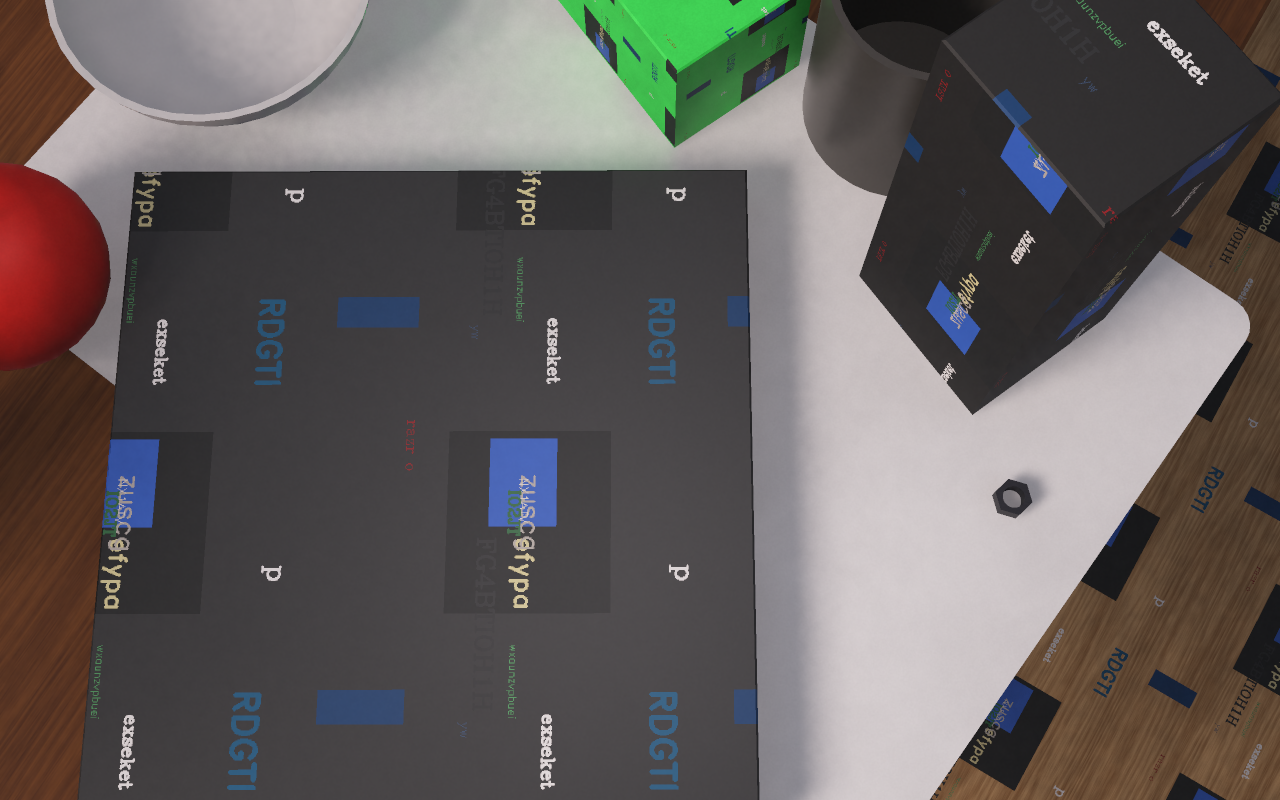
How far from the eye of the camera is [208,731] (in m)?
0.597

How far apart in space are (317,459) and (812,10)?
28.5cm

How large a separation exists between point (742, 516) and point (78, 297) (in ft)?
0.866

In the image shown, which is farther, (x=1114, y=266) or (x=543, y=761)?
(x=543, y=761)

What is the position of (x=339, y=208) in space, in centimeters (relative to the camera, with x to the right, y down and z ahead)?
(-12.0, -7.6, 65.3)

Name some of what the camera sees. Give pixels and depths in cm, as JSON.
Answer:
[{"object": "box", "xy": [1053, 175], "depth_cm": 46.9}]

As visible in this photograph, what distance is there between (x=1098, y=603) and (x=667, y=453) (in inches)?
40.92

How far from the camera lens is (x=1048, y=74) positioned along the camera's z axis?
47.4cm

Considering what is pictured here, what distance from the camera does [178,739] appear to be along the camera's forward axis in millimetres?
596

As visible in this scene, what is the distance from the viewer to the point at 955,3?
67.1 cm

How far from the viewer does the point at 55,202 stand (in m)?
0.615

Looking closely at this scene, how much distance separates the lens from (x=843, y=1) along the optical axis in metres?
0.657

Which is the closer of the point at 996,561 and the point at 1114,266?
the point at 1114,266

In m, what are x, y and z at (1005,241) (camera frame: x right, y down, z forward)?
(0.117, -0.051, 0.525)

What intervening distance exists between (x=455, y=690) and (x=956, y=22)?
34.1 centimetres

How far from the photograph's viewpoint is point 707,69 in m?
0.636

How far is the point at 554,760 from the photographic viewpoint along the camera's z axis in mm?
593
